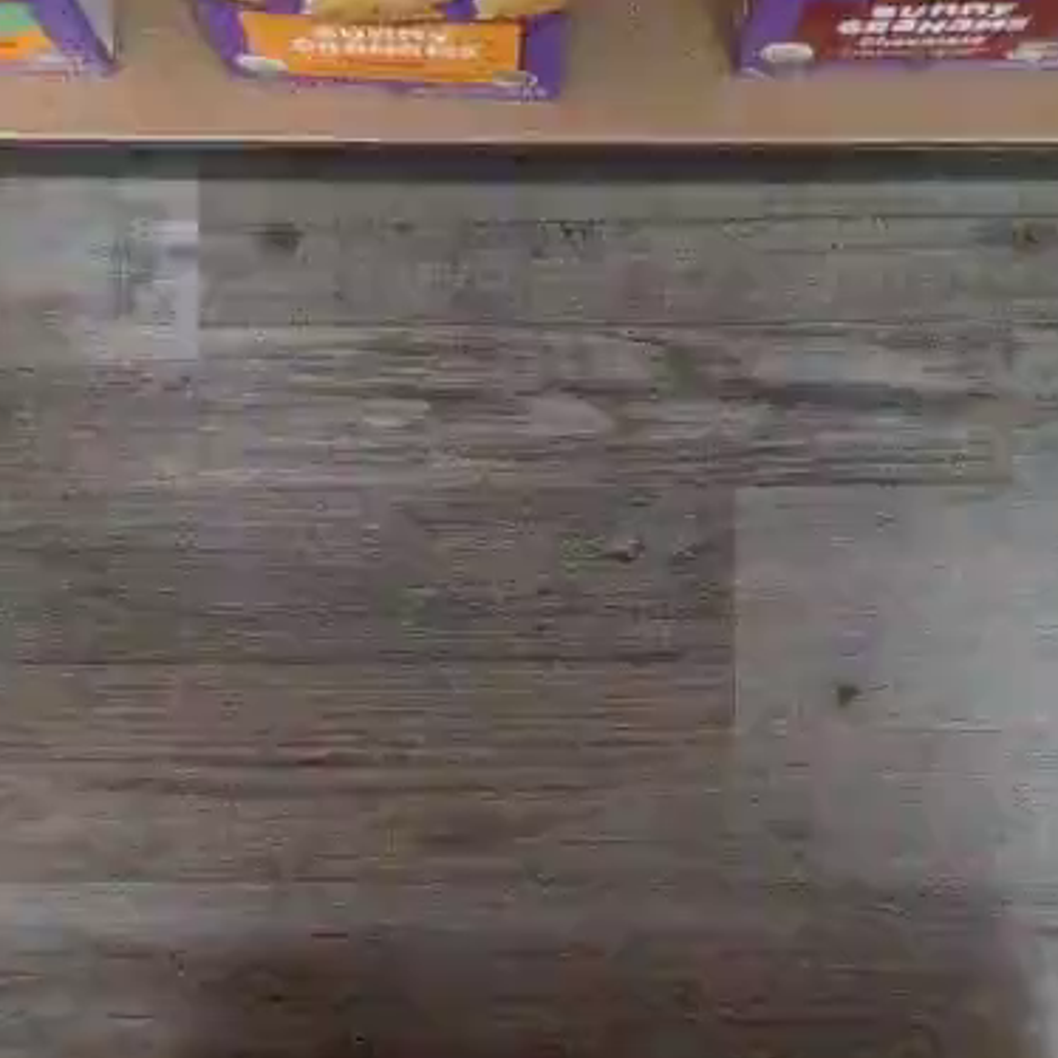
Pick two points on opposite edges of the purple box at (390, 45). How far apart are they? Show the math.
Physical size ≈ 13.8 cm
Opposite edges: (213, 45), (564, 45)
Apparent size = 564 − 213 = 351 px
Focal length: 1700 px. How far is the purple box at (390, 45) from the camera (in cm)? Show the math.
Depth = focal length × physical size / apparent size = 1700 × 13.8 / 351 = 66.8 cm
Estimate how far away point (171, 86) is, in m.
0.72
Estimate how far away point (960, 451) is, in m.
0.79
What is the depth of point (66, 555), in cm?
79.7
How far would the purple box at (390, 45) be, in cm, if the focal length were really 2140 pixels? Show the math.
Depth = focal length × physical size / apparent size = 2140 × 13.8 / 351 = 84.1 cm
